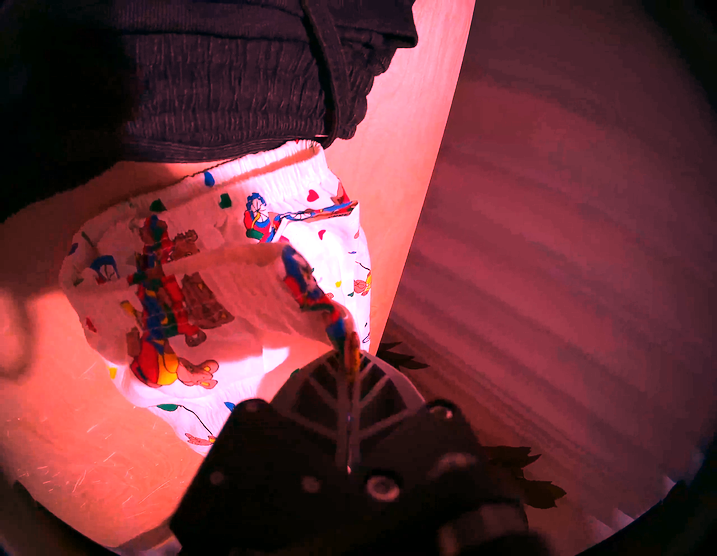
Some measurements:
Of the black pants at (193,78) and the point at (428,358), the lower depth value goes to the black pants at (193,78).
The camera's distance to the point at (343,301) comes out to 30.5 centimetres.
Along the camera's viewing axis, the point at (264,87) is 11.5 centimetres out.
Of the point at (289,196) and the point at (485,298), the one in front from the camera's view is the point at (289,196).
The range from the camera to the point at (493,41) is 56.3 centimetres.
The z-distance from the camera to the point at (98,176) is 9.9 centimetres.
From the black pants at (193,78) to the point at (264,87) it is 3.3 centimetres.
